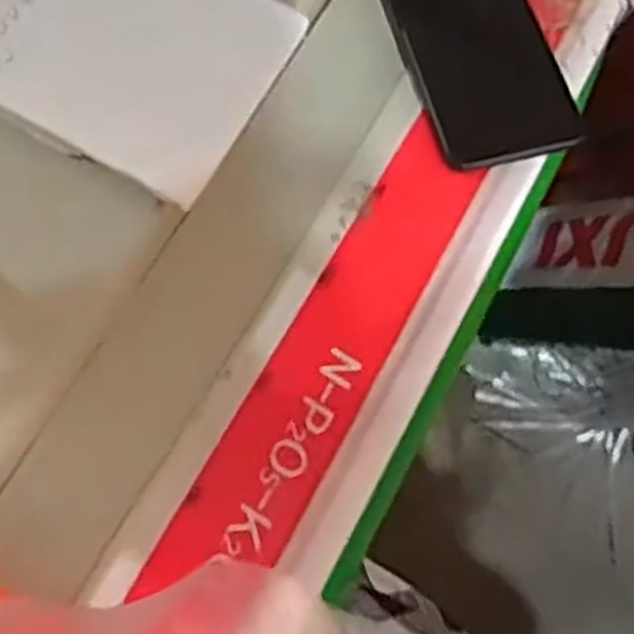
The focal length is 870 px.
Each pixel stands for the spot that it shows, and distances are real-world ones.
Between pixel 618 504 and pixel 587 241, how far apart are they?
319 mm

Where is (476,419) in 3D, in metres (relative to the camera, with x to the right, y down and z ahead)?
(0.189, 0.117, 1.159)

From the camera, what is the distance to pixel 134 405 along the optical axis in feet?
1.487

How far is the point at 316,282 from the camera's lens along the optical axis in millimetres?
473

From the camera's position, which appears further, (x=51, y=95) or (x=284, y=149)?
(x=284, y=149)

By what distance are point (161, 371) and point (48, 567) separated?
10.5 centimetres

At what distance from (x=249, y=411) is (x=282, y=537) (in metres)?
0.060

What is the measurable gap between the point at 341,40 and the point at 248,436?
0.237m

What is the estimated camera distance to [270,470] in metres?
0.449

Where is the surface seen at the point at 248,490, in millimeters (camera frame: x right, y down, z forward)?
(-36, 81, 447)

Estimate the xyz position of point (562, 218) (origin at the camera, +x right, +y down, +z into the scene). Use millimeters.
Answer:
(307, -131, 1158)

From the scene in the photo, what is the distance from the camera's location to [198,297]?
1.550ft

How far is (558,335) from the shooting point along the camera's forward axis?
1.019 metres

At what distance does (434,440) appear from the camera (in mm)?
1130

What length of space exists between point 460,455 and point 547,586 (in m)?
0.167

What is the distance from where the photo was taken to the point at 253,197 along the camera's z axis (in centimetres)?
49.0

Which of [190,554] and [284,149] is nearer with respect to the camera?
[190,554]

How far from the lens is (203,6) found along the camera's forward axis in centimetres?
44.6

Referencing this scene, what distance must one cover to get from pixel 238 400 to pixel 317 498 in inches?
2.34

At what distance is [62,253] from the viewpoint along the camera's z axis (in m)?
0.419
